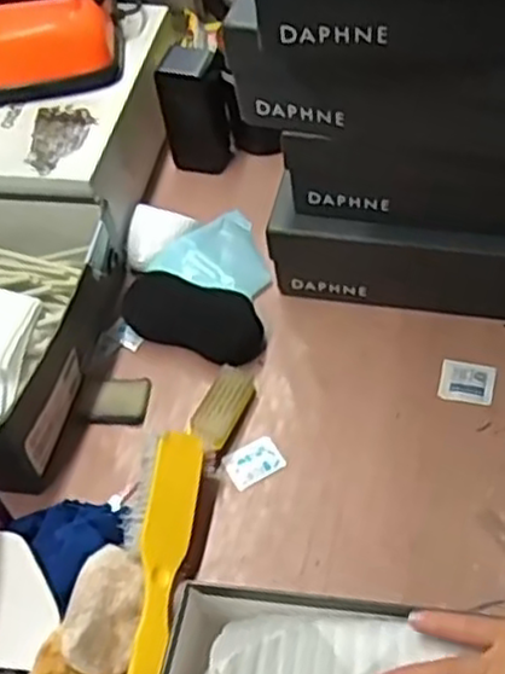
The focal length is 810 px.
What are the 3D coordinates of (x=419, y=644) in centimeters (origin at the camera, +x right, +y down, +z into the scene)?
(10.5, 19.2, 50.1)

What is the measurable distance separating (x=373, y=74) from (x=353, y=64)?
0.017 m

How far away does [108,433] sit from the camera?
29.10 inches

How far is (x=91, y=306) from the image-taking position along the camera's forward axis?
842 mm

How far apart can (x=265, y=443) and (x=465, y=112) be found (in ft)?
1.046

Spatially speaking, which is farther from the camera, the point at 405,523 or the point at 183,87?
the point at 183,87

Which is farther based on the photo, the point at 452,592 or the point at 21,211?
the point at 21,211

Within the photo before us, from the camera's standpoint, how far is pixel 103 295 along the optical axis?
0.842 meters

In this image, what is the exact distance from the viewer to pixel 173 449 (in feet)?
2.174

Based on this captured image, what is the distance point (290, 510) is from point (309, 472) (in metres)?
0.037

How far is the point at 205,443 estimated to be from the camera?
2.249ft

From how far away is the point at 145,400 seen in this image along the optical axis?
74.4cm

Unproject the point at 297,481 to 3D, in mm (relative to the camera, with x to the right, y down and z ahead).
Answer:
(39, 121, 685)

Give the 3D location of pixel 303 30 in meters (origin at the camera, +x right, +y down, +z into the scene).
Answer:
(0.035, -0.206, 0.547)

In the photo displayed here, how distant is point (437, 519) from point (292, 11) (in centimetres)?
40.0

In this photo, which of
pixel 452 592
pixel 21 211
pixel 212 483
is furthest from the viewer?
pixel 21 211

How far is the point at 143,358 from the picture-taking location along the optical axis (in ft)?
2.584

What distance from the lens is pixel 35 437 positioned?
27.05 inches

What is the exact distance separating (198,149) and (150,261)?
152mm

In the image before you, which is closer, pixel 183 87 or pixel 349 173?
pixel 349 173

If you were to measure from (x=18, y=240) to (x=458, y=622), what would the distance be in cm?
55.9

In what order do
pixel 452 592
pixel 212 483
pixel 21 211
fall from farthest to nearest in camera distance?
pixel 21 211 > pixel 212 483 > pixel 452 592

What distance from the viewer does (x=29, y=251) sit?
0.841 m
